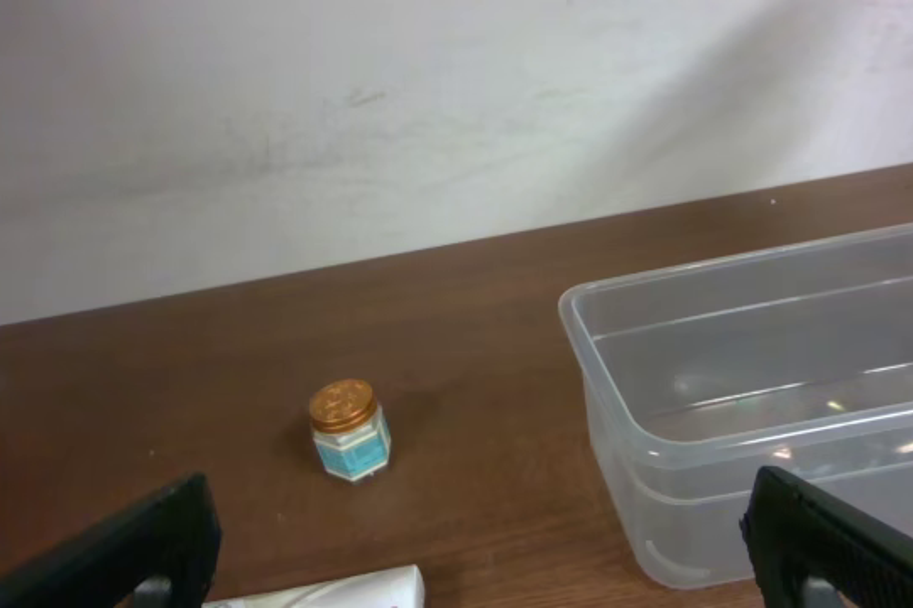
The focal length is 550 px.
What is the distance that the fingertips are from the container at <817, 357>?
It's 12.6 in.

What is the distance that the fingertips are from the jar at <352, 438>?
It's 9.3 in.

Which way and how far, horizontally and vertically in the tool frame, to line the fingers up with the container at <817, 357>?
The gripper should go 8.1 in to the right and 4.2 in down.

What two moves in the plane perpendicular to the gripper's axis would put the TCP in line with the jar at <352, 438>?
The in-plane displacement from the gripper axis to the jar at <352, 438> amounts to 3.0 in to the left and 5.3 in down.

